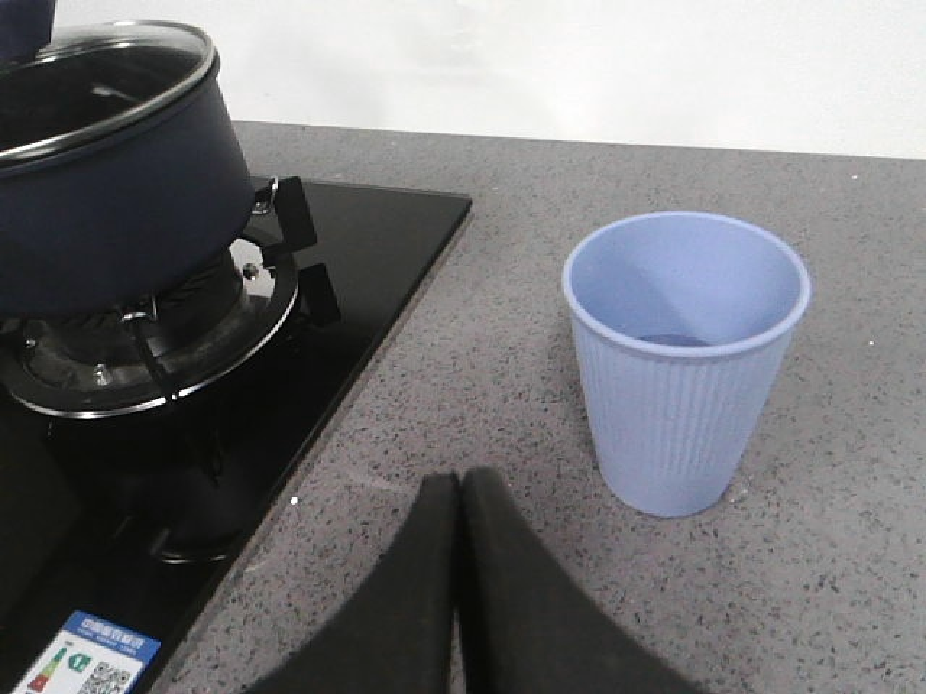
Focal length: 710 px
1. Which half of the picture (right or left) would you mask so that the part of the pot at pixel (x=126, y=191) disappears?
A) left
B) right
A)
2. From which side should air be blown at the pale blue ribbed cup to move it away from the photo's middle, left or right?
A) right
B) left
B)
